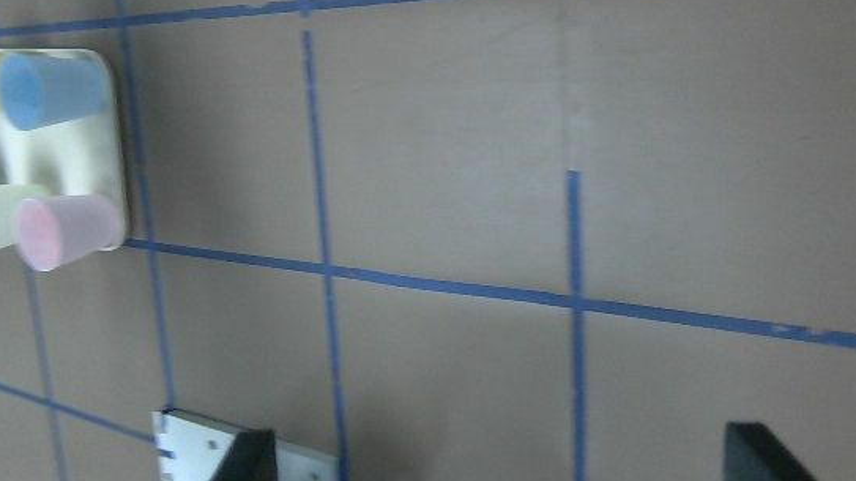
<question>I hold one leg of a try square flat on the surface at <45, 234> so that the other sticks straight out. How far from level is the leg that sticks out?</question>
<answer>87 deg</answer>
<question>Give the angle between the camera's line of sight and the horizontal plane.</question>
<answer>56 deg</answer>
